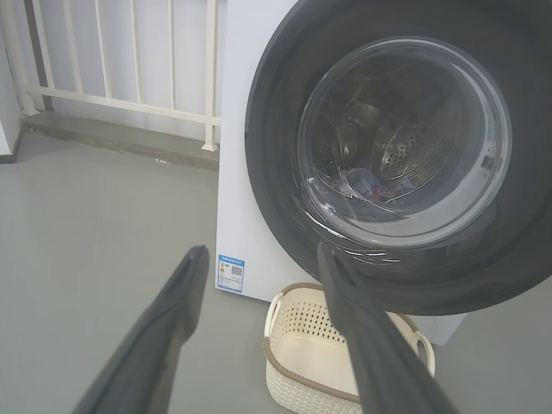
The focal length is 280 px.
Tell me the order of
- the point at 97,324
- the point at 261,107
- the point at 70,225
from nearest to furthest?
the point at 261,107 → the point at 97,324 → the point at 70,225

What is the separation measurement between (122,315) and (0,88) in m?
1.125

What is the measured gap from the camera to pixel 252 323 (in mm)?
635

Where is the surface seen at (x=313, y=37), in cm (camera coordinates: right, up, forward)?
(5.3, 23.7, 38.3)

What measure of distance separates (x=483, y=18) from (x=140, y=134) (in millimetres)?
1299

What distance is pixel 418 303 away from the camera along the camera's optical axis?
0.414 m

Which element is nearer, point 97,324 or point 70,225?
point 97,324

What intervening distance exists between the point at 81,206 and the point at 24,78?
766 mm

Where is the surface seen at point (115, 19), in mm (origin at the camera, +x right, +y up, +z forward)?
(-608, 714, 1009)

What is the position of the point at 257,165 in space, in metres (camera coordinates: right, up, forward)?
(-0.033, 0.071, 0.489)

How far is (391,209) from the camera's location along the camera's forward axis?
0.539 meters

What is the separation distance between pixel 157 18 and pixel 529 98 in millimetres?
1131

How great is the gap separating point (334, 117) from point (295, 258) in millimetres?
265

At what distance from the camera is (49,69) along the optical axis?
1.143m

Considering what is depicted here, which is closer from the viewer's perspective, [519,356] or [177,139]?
[519,356]

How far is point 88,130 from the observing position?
126.1 cm

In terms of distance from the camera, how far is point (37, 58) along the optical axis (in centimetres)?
113.6

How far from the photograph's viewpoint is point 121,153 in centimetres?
129.0

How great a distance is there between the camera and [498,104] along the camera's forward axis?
388 mm

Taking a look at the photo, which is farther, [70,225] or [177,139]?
[177,139]

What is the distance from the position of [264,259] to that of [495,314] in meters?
0.658

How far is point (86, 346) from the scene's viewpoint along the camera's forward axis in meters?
0.528

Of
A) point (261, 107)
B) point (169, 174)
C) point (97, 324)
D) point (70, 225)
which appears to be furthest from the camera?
point (169, 174)
